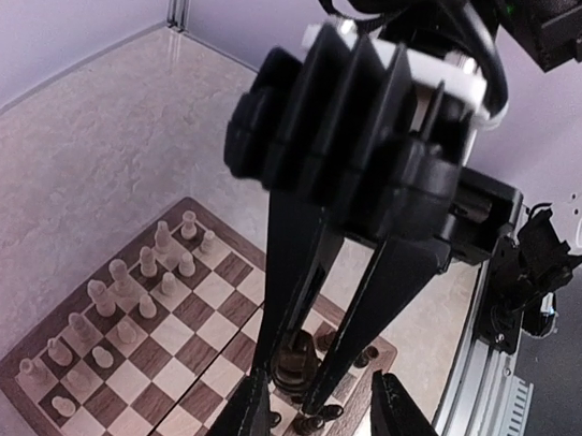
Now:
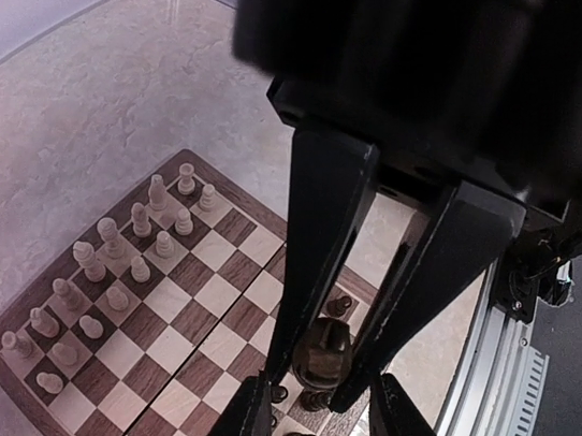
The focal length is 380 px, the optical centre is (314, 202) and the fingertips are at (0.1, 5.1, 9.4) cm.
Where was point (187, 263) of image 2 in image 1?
[190, 301]
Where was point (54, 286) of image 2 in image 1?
[69, 319]
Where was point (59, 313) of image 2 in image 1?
[72, 343]
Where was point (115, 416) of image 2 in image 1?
out of view
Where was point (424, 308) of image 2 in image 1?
[374, 323]
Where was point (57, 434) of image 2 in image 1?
out of view
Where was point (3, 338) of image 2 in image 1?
[21, 364]
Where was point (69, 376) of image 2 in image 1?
[81, 401]
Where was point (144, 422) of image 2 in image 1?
out of view
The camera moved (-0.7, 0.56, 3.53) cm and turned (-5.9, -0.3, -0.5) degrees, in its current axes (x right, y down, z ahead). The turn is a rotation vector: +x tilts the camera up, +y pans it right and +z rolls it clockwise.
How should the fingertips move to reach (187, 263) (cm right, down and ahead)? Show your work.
Same point in image 1: (190, 301)
Lens distortion: small
With the camera's turn undone = (190, 301) rotated by (5.9, 0.3, 0.5) degrees = (194, 259)
Parallax in x = 194 - 187 = 7 px, too small to triangulate
Depth by eye: about 31.2 cm
Right of the camera: about -11.0 cm
Down from the camera: about 5.3 cm
From the fingertips = (right, down, depth) - fingertips = (-11.0, 5.3, 31.2) - (0.1, 5.1, 9.4) = (-11.1, 0.2, 21.8) cm
Would the fingertips close on that exact spot? no
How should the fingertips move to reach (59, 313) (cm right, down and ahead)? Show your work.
Same point in image 1: (72, 343)
Lens distortion: noticeable, but triangulation still works here
With the camera's turn undone = (72, 343) rotated by (5.9, 0.3, 0.5) degrees = (81, 298)
Parallax in x = 81 - 59 = 22 px
Pixels from centre = 81 - 314 = -233 px
Depth = (focal length * move right - pixels from centre * move ahead) / parallax = (380 * (-0.7) - (-233) * 3.53) / 22 = (-266 - (-822.49)) / 22 = 556.49 / 22 = 25.3 cm
Right of the camera: about -20.9 cm
Down from the camera: about 9.0 cm
From the fingertips = (right, down, depth) - fingertips = (-20.9, 9.0, 25.3) - (0.1, 5.1, 9.4) = (-21.0, 3.9, 15.9) cm
Would the fingertips close on that exact spot? no
